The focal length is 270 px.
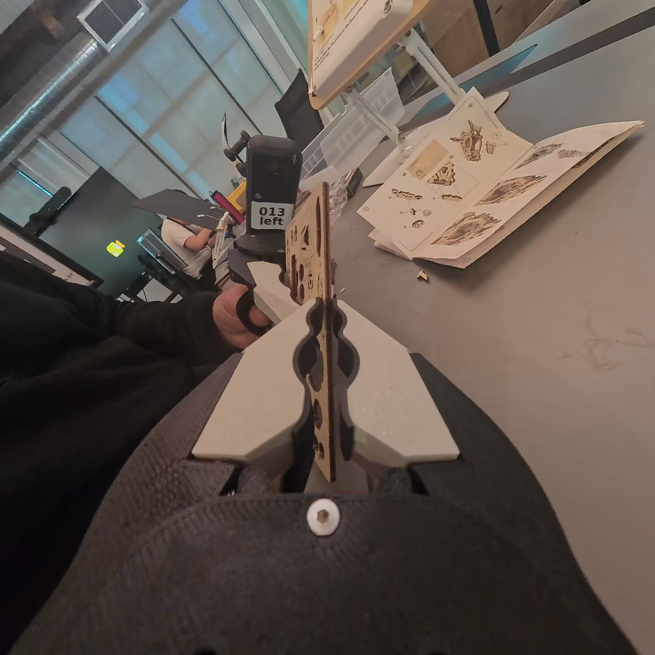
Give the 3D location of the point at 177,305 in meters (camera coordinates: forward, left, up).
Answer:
(0.370, 0.202, 0.030)

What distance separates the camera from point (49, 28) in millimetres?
2958

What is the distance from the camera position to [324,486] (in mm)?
191

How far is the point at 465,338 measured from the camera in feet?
0.628

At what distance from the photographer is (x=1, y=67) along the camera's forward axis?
9.697ft

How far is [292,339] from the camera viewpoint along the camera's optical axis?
0.101m

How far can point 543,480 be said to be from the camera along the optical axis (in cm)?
12.2

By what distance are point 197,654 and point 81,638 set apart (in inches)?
0.63

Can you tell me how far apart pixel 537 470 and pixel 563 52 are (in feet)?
1.769

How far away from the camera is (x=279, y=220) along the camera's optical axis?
0.271 metres

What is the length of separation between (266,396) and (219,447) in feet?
0.058

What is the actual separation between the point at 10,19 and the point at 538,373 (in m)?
4.180

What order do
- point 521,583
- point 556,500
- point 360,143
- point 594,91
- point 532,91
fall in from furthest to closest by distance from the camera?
point 360,143 → point 532,91 → point 594,91 → point 556,500 → point 521,583

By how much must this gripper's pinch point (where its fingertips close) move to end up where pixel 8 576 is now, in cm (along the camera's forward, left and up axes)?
(1.3, 19.2, -16.4)

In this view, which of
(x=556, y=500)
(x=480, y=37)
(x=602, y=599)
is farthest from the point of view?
(x=480, y=37)

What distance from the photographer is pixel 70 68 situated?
3146 millimetres

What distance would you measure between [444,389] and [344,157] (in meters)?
0.734

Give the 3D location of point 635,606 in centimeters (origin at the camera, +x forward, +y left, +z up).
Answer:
(8.9, -10.0, -9.0)

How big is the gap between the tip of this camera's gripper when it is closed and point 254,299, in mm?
76

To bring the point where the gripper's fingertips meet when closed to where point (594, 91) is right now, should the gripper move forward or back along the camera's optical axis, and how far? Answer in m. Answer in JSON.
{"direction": "forward", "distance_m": 0.117}

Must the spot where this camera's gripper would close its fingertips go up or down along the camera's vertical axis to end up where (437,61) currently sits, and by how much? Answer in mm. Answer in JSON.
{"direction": "up", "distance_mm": 342}

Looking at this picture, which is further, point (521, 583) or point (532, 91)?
point (532, 91)

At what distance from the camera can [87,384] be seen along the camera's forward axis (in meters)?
0.247

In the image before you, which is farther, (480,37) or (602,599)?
(480,37)

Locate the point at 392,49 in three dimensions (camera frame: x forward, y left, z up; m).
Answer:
(4.406, -1.036, 4.450)

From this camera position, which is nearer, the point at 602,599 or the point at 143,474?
the point at 143,474

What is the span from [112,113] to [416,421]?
19.319ft
